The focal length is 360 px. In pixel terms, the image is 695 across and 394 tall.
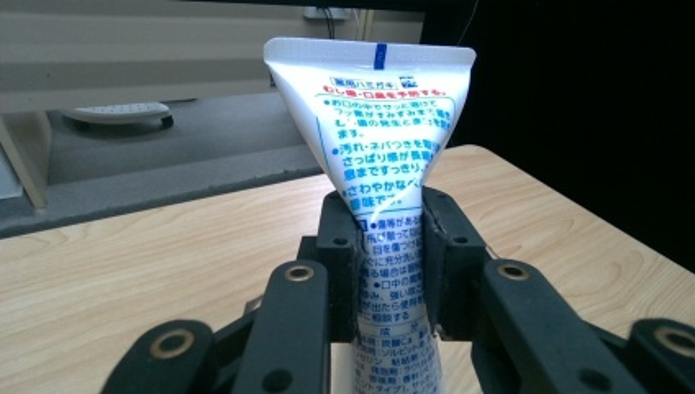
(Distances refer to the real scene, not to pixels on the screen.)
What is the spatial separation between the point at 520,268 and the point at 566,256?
32.5 cm

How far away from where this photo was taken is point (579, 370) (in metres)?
0.05

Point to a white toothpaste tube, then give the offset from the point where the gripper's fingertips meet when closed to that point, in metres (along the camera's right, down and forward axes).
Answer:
[379,140], offset (-0.001, -0.023, -0.019)

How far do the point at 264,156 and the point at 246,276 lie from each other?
4.228 ft

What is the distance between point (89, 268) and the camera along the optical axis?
0.859 feet

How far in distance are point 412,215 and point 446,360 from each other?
187 millimetres

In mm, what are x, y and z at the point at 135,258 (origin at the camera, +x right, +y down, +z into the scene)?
(-165, 48, 275)

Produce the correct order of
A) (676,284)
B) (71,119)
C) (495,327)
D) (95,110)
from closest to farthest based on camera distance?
(495,327) → (676,284) → (95,110) → (71,119)

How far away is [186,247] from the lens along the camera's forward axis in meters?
0.29

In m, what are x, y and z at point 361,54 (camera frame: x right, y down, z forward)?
(0.004, -0.041, 0.103)

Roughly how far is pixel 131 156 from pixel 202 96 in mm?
452

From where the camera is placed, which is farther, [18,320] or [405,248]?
[18,320]

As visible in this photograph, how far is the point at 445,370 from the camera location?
0.766 feet

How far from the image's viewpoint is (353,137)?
9.4 centimetres

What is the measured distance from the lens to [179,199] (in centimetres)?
122.0

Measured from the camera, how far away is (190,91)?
1.16m

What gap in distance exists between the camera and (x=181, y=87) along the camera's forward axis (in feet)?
3.73

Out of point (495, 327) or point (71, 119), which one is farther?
point (71, 119)
